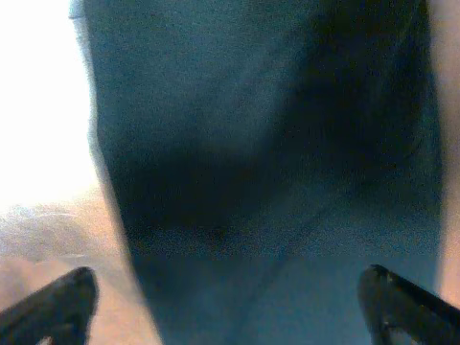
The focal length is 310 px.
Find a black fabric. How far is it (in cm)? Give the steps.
Location: (268, 139)
Edge pixels: (107, 172), (439, 172)
Size in pixels = 439 - 107 = 332 px
Actual size ≈ 14.1 cm
Distance = focal length * actual size / size in pixels = 310 * 14.1 / 332 = 13.2 cm
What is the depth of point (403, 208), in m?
0.143
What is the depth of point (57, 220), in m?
0.118
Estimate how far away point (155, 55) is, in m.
0.103
